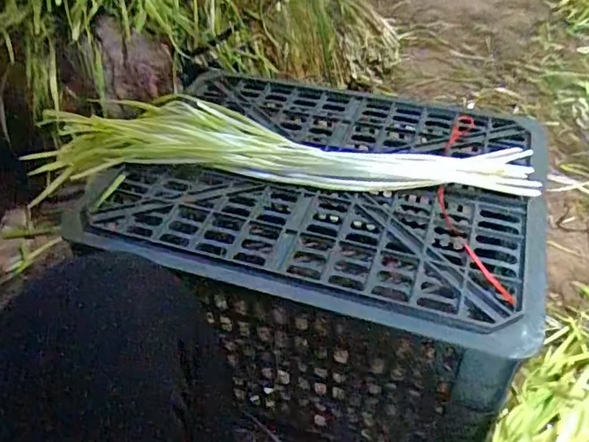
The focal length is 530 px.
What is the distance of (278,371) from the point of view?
61.7cm

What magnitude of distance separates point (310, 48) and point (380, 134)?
48.2 centimetres

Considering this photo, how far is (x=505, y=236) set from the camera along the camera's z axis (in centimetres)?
54.8

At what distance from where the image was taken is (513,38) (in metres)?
1.503

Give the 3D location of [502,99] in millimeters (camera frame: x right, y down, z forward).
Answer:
(498, -290, 1267)

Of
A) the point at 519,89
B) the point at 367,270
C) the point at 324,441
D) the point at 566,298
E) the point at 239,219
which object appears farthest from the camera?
the point at 519,89

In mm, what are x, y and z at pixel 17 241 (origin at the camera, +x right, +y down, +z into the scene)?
(-486, 36, 931)

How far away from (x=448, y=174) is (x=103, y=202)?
0.386 metres

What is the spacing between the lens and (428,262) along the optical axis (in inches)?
20.43

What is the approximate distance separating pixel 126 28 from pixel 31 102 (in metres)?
0.201

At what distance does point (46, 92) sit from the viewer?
0.858 m

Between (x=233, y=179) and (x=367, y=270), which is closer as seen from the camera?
(x=367, y=270)

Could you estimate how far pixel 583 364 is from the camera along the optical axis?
29.64 inches

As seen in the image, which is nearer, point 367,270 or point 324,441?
point 367,270

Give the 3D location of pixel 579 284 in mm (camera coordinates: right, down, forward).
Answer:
(471, 105, 877)

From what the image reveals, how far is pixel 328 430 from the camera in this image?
66.0 cm

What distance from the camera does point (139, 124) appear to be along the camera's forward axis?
66.5 centimetres

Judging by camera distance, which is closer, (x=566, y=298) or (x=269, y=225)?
(x=269, y=225)

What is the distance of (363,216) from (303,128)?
0.200m

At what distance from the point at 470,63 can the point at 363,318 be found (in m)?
1.240

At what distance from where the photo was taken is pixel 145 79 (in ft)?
2.863

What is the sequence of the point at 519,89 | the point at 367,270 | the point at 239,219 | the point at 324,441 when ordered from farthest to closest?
the point at 519,89
the point at 324,441
the point at 239,219
the point at 367,270

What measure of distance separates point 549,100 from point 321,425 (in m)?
1.001
